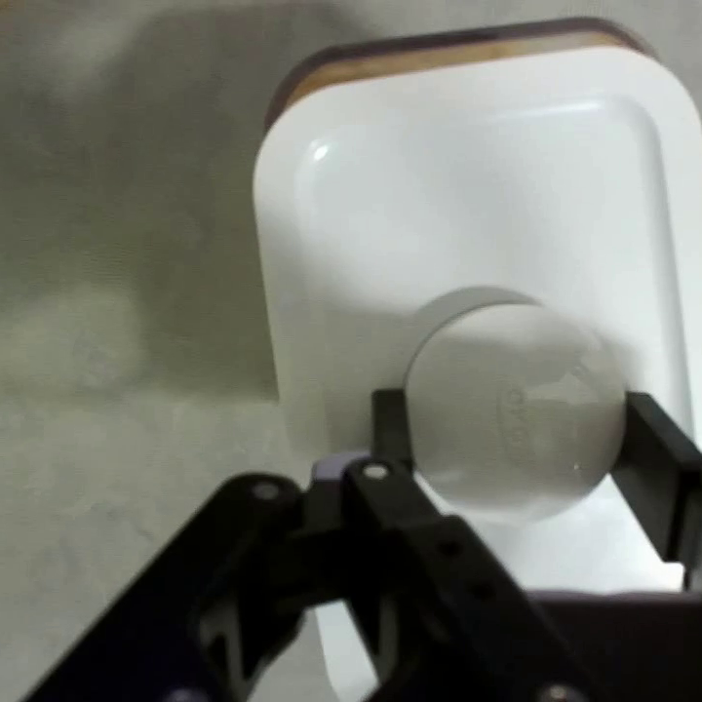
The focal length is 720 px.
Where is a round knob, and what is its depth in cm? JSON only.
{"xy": [515, 367], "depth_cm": 17.2}
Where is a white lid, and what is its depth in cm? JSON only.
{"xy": [486, 214], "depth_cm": 17.6}
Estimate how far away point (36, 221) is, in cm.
35.5
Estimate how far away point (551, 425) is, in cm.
17.1
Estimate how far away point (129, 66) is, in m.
0.333
